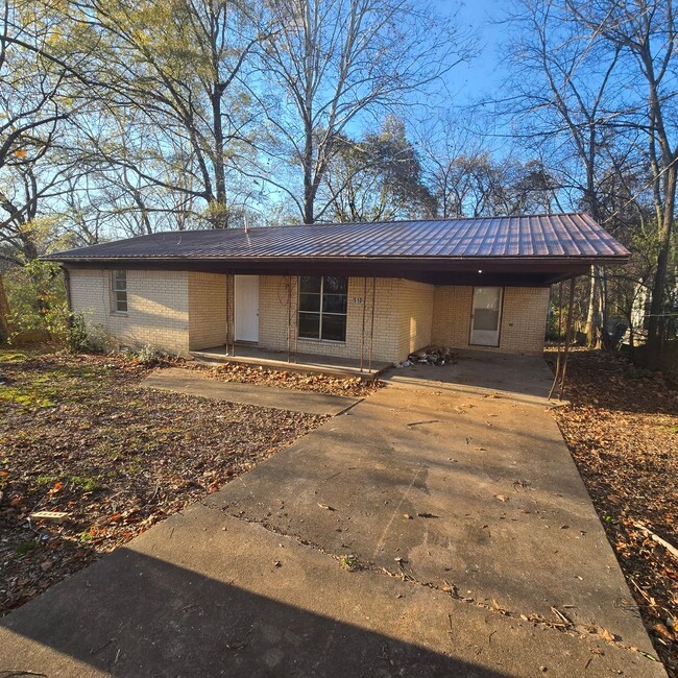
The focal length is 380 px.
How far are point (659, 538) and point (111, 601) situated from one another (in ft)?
12.8

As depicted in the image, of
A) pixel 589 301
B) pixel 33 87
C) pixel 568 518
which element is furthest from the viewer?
pixel 589 301

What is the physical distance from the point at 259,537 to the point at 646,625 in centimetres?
246

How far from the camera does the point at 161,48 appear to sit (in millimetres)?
15055

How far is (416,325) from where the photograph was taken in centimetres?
1111

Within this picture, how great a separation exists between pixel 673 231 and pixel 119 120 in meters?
14.8

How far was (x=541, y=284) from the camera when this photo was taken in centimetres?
1161

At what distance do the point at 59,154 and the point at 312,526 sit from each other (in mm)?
17929

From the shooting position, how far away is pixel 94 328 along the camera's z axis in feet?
38.4

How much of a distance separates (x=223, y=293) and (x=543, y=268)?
835cm

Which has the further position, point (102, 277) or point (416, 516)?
point (102, 277)

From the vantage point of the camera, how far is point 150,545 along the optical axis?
2.76m

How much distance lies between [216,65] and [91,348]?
16.1 meters

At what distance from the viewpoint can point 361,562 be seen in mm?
2631

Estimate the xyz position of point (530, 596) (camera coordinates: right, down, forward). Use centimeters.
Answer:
(119, 159, 237)

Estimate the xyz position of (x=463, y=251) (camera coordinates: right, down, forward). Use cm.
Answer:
(228, -159, 701)

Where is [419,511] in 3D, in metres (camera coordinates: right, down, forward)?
(0.70, 1.50, 3.32)

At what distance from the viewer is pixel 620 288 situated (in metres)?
14.1

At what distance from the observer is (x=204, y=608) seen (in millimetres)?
2197

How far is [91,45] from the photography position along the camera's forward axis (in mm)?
9711

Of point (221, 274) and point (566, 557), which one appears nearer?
point (566, 557)

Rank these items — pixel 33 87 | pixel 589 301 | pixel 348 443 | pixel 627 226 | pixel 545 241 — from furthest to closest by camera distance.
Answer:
pixel 589 301, pixel 627 226, pixel 33 87, pixel 545 241, pixel 348 443
